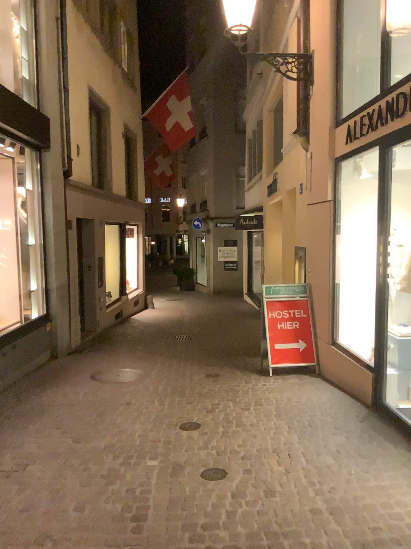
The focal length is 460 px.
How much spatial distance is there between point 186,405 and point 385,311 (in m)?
2.17

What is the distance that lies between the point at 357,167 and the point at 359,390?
2.18 m

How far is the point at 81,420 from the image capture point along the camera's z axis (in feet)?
14.1

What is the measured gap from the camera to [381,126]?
160 inches

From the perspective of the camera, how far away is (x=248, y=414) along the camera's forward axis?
438 centimetres

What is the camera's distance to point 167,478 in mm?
3174

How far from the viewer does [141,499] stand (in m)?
2.90

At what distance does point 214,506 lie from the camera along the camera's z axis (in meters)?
2.80

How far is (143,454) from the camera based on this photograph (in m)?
3.56

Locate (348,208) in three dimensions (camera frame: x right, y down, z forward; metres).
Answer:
(1.46, -0.61, 4.60)

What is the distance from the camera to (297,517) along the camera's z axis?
105 inches

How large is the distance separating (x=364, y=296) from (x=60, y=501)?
3.13 meters

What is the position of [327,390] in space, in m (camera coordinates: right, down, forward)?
(1.34, 1.32, 4.95)

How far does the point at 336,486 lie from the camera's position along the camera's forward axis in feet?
9.80

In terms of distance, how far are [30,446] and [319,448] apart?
2326 mm

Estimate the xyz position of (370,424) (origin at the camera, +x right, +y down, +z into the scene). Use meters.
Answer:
(1.44, 1.35, 3.95)
